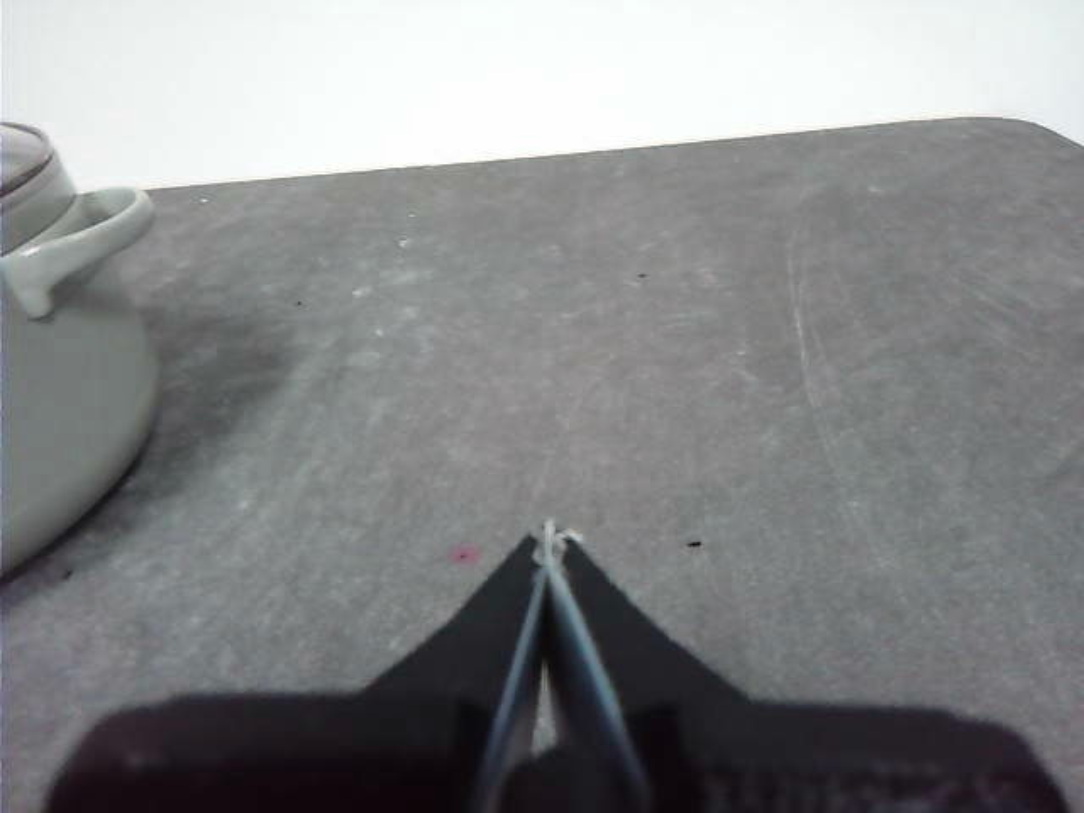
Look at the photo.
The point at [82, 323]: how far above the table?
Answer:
approx. 85 mm
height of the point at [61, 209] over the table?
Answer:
approx. 121 mm
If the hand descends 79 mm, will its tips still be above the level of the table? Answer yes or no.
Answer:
yes
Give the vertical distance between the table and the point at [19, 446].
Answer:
approx. 59 mm
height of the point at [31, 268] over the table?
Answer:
approx. 114 mm
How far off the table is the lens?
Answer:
approx. 210 mm
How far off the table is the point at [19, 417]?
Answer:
approx. 68 mm
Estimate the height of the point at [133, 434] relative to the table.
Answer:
approx. 30 mm
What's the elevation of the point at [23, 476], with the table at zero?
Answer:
approx. 48 mm
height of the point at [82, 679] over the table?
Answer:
approx. 0 mm
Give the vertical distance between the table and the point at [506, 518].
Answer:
approx. 0 mm
